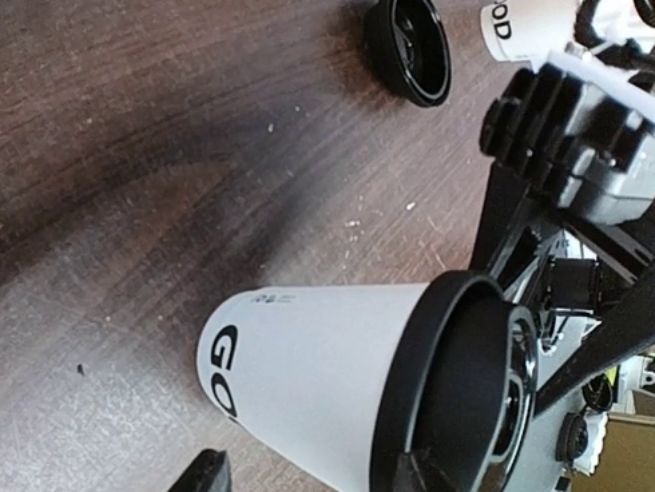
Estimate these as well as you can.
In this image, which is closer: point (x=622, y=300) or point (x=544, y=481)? point (x=622, y=300)
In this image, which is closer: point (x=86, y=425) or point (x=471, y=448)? point (x=471, y=448)
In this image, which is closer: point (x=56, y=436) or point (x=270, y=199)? point (x=56, y=436)
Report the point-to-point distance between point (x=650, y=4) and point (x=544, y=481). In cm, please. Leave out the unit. 72.9
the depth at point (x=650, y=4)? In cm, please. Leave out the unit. 12.2
